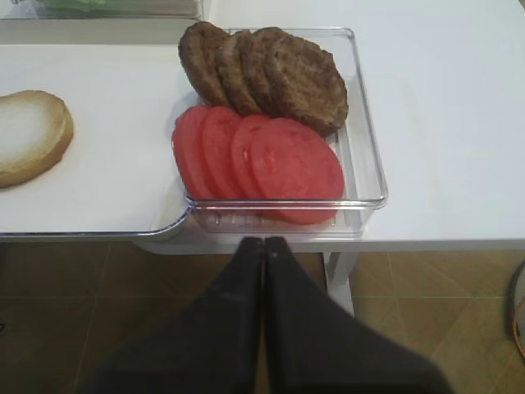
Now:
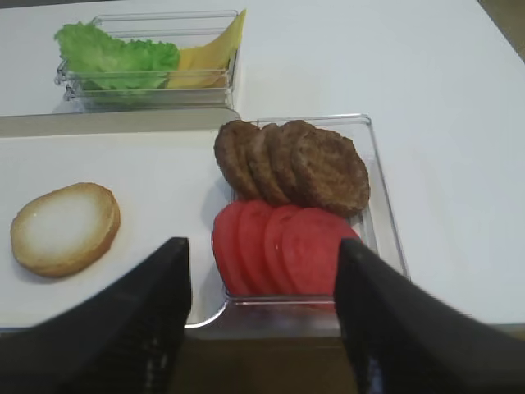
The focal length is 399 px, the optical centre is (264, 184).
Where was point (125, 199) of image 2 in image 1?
[79, 112]
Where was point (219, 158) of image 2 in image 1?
[184, 59]
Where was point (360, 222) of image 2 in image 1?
[336, 142]
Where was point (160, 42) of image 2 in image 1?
out of view
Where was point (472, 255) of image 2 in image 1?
[450, 176]
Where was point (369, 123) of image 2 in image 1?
[351, 37]
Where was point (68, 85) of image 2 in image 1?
out of view
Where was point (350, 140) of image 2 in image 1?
[330, 54]
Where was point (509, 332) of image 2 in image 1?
[482, 251]
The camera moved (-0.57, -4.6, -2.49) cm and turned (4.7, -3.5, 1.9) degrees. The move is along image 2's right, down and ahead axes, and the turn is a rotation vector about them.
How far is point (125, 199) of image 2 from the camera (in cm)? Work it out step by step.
Same point in image 1: (79, 112)
Lens distortion: small
With the camera's turn undone = (79, 112) rotated by (-4.7, 3.5, -1.9) degrees = (108, 152)
Parallax in y = 152 - 199 = -47 px
Pixels from centre = 152 - 184 = -32 px
Depth = (focal length · move down - pixels from centre · move ahead) / parallax = (399 · (-4.6) - (-32) · (-2.49)) / (-47) = (-1835.4 - 79.68) / (-47) = -1915.08 / (-47) = 40.7 cm
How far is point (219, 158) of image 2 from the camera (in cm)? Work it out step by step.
Same point in image 1: (184, 59)
Lens distortion: small
With the camera's turn undone = (184, 59) rotated by (-4.7, 3.5, -1.9) degrees = (207, 97)
Parallax in y = 97 - 158 = -61 px
Pixels from centre = 97 - 184 = -87 px
Depth = (focal length · move down - pixels from centre · move ahead) / parallax = (399 · (-4.6) - (-87) · (-2.49)) / (-61) = (-1835.4 - 216.63) / (-61) = -2052.03 / (-61) = 33.6 cm
